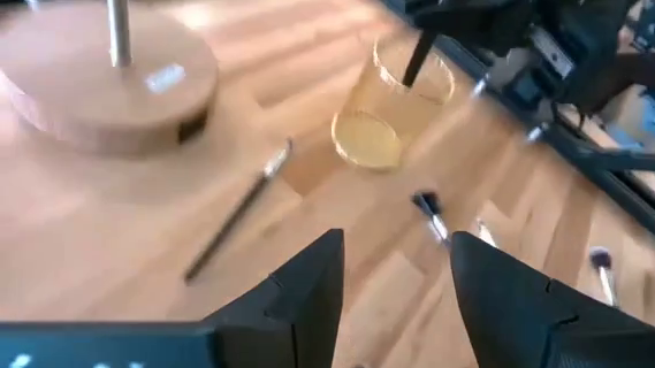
Move the jaws to point at the dark-handled brush at (600,255): how far each way?
Answer: right by 267 millimetres and down by 178 millimetres
camera to the dark-handled brush at (600,255) distance pls
Answer: roughly 449 millimetres
